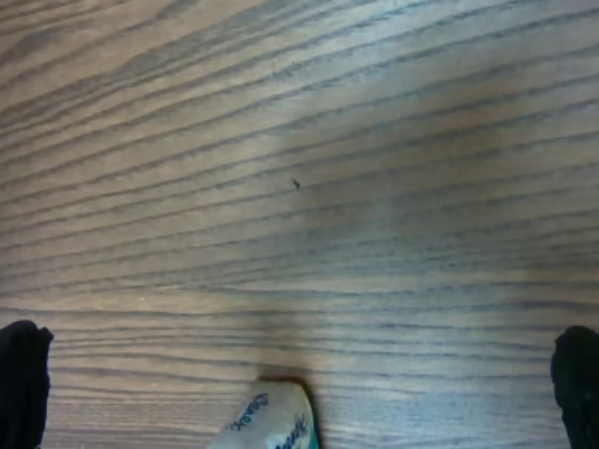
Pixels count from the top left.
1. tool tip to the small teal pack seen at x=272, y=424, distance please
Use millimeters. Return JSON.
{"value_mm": 117}
